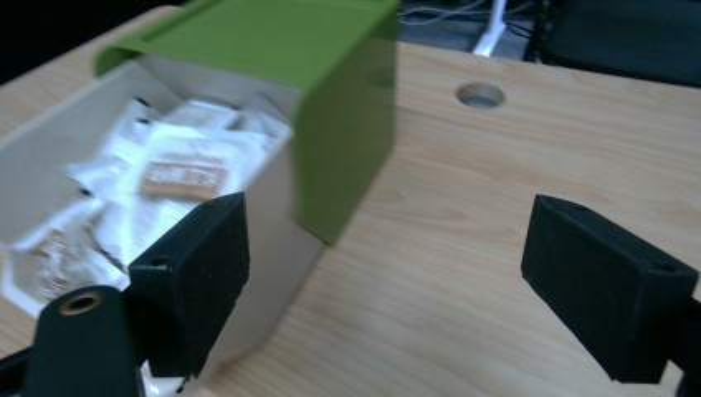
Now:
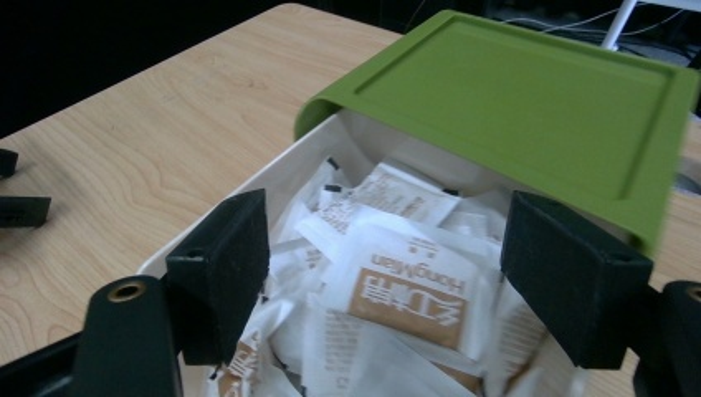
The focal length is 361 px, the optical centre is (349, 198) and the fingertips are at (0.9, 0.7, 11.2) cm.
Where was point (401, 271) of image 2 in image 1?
[180, 160]
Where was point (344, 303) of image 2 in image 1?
[135, 187]
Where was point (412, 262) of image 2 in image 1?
[189, 152]
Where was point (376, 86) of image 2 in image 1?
[167, 35]
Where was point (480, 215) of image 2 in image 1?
[255, 119]
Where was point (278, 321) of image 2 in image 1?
[91, 214]
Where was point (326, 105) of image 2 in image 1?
[122, 52]
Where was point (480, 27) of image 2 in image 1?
out of view
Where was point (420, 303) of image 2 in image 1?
[192, 177]
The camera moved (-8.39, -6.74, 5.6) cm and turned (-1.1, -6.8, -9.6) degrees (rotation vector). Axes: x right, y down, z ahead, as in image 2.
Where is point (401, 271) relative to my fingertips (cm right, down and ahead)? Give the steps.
In image 1: (180, 160)
Lens distortion: small
Corrected for the turn = (180, 160) rotated by (1.1, 6.8, 9.6) degrees = (238, 132)
Disparity in x = 238 - 401 = -163 px
Pixels from centre = 238 - 349 = -111 px
Depth = (focal length * move right - pixels from centre * move ahead) / disparity = (361 * (-8.39) - (-111) * 5.6) / (-163) = (-3028.79 - (-621.6)) / (-163) = -2407.19 / (-163) = 14.8 cm
Right of the camera = (x - centre x) * depth / focal length = (401 - 349) * 14.8 / 361 = 2.1 cm
Down from the camera = (y - centre y) * depth / focal length = (271 - 198) * 14.8 / 361 = 3.0 cm
From the fingertips = (right, down, depth) - fingertips = (2.1, 3.0, 14.8) - (0.9, 0.7, 11.2) = (1.2, 2.3, 3.6) cm
Is that point where the fingertips would close? no
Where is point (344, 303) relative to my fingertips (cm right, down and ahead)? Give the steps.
In image 1: (135, 187)
Lens distortion: small
Corrected for the turn = (135, 187) rotated by (1.1, 6.8, 9.6) degrees = (194, 151)
Disparity in y = 151 - 303 = -152 px
Pixels from centre = 151 - 198 = -47 px
Depth = (focal length * move down - pixels from centre * move ahead) / disparity = (361 * (-6.74) - (-47) * 5.6) / (-152) = (-2433.14 - (-263.2)) / (-152) = -2169.94 / (-152) = 14.3 cm
Right of the camera = (x - centre x) * depth / focal length = (344 - 349) * 14.3 / 361 = -0.2 cm
Down from the camera = (y - centre y) * depth / focal length = (303 - 198) * 14.3 / 361 = 4.2 cm
From the fingertips = (right, down, depth) - fingertips = (-0.2, 4.2, 14.3) - (0.9, 0.7, 11.2) = (-1.1, 3.5, 3.1) cm
Is that point where the fingertips would close? no
